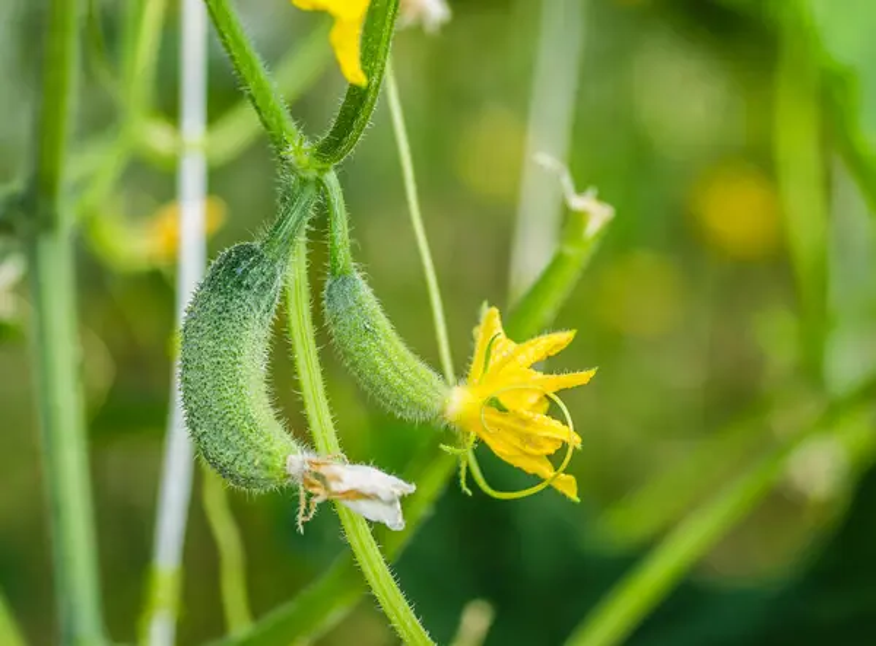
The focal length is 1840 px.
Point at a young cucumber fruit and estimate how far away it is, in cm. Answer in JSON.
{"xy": [238, 357], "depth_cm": 34.3}
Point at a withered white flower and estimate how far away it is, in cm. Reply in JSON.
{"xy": [348, 489], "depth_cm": 33.3}
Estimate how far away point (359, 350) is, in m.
0.355
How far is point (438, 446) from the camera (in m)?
0.432
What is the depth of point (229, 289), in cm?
34.6
